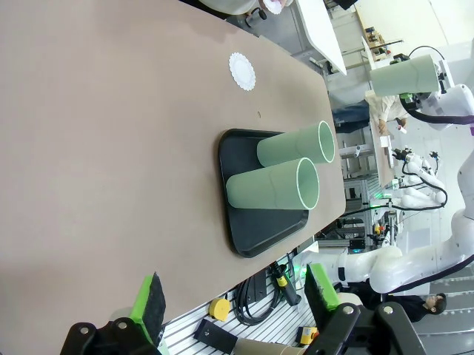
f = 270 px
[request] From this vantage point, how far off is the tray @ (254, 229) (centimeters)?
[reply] 56.6
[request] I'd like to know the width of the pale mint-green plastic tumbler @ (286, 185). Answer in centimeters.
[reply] 7.2
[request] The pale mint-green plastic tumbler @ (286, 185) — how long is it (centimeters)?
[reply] 16.9
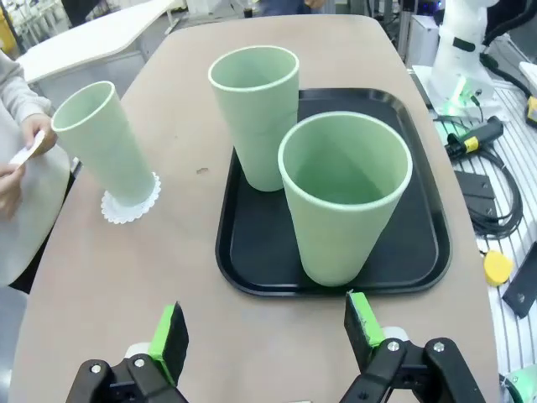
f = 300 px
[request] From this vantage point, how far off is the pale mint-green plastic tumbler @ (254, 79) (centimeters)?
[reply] 31.8
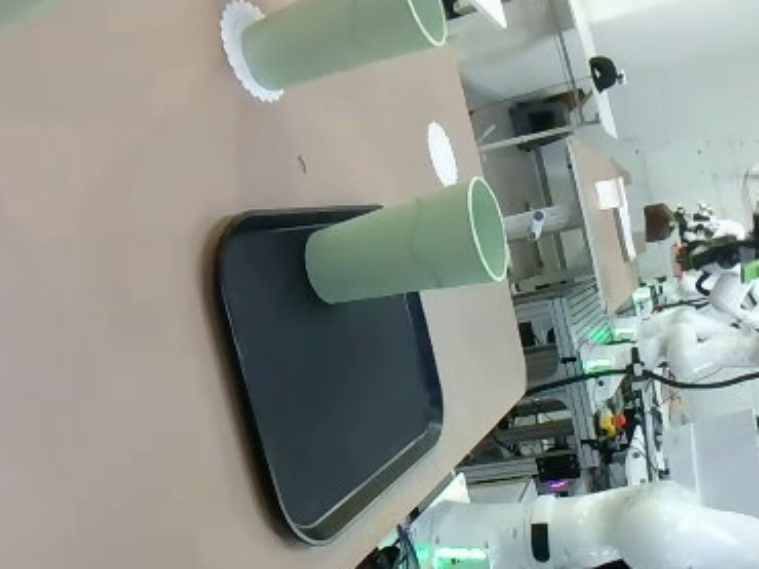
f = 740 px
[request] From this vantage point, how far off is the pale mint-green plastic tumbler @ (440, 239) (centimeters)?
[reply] 56.2
